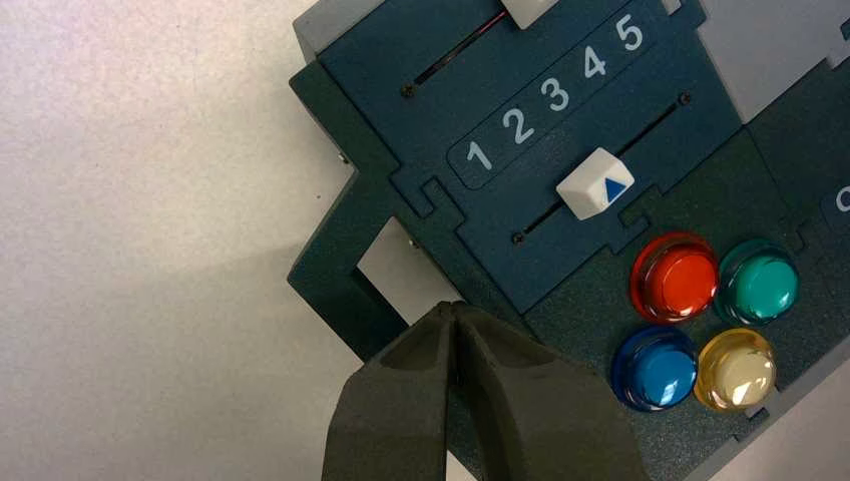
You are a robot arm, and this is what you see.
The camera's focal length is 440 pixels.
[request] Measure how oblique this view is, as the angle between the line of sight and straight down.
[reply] 15°.
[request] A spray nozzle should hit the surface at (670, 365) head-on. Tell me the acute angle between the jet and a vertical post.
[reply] 12°.
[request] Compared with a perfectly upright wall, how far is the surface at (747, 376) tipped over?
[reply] 83°.
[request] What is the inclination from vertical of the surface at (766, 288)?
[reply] 85°.
